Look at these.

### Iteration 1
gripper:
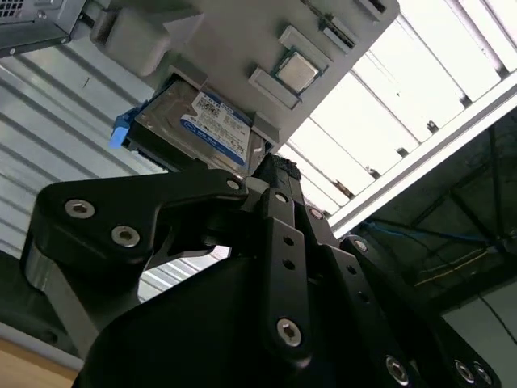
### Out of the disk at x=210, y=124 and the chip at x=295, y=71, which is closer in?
the disk


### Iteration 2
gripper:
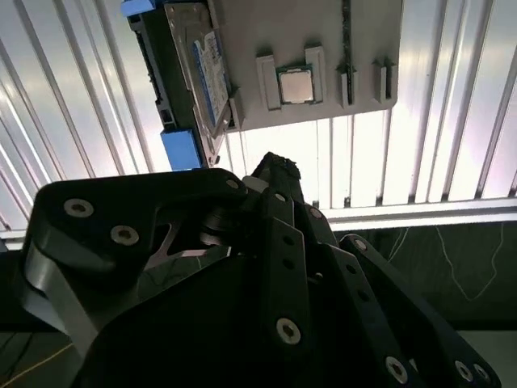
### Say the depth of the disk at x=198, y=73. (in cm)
21.0 cm

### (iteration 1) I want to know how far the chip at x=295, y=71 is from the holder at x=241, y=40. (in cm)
5.9 cm

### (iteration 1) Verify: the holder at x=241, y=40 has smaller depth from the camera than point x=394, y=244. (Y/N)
Y

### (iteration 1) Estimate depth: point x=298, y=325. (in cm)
6.6 cm

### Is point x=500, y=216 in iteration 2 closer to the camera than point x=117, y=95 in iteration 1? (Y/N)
N

